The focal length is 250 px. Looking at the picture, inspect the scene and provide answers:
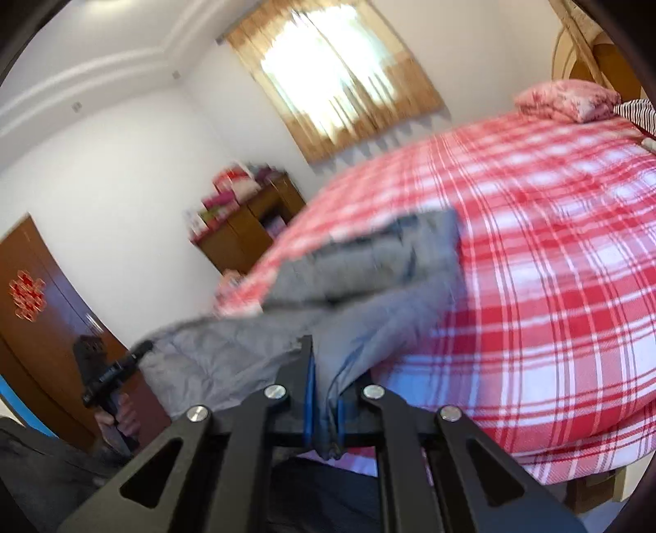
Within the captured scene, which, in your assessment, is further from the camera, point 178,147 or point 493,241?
point 178,147

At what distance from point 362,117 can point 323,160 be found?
0.62 meters

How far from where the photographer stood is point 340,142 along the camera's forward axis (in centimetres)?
210.7

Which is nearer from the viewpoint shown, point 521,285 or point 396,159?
point 521,285

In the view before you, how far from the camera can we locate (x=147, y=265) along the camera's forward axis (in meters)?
1.74

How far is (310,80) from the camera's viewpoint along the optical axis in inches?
69.60

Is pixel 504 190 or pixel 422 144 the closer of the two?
pixel 504 190

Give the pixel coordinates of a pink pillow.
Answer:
(569, 100)

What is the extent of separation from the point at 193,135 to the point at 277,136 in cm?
98.3

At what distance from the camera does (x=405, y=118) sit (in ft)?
5.70

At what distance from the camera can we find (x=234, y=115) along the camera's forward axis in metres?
2.25

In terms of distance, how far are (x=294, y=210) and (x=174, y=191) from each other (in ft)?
4.11

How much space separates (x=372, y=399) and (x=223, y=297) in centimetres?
210.8

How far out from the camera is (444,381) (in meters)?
0.24

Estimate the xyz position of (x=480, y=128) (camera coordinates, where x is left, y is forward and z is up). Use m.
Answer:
(-0.803, 0.888, 0.755)

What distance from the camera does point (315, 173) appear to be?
2452 mm

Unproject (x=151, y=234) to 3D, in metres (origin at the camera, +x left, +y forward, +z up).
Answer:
(1.450, 1.799, 0.392)

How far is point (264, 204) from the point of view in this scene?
2203 mm
